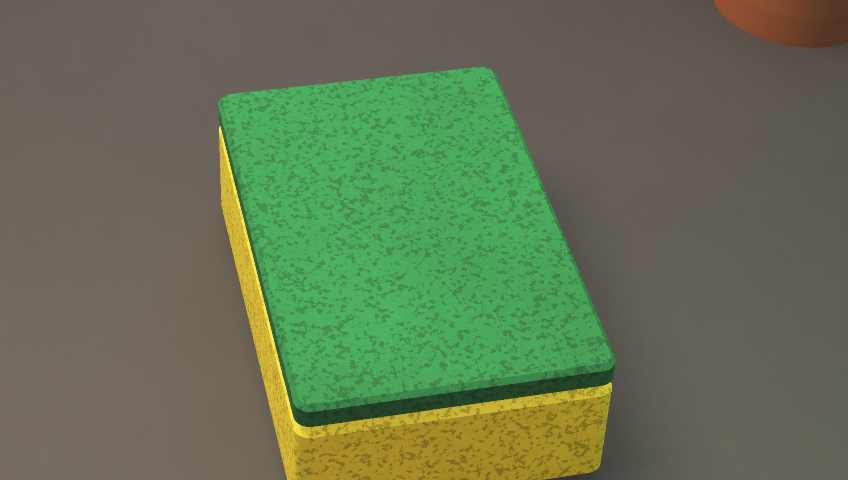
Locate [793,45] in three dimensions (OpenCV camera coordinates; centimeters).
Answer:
(9.3, -4.9, 51.1)

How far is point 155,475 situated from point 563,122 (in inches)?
5.64

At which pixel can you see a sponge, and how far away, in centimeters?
(410, 283), 39.5 centimeters

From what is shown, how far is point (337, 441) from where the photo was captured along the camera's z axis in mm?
377

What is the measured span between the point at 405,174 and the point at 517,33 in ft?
0.338

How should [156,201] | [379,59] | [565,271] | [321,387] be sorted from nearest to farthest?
[321,387] → [565,271] → [156,201] → [379,59]

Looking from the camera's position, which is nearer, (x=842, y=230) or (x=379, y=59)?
(x=842, y=230)

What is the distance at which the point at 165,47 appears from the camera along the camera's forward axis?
0.500 meters

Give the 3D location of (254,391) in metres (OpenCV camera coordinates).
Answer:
(-0.035, 0.031, 0.415)

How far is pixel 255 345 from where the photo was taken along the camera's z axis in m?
0.421

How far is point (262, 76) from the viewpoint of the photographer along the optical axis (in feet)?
1.618

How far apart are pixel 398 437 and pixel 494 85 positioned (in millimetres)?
97

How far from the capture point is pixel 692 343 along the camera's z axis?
431 millimetres

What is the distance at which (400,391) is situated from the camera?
37.3 centimetres

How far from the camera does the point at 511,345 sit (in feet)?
1.258

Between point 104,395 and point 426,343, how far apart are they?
0.073 metres

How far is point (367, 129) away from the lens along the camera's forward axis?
43.0 centimetres

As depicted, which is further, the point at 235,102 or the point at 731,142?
the point at 731,142
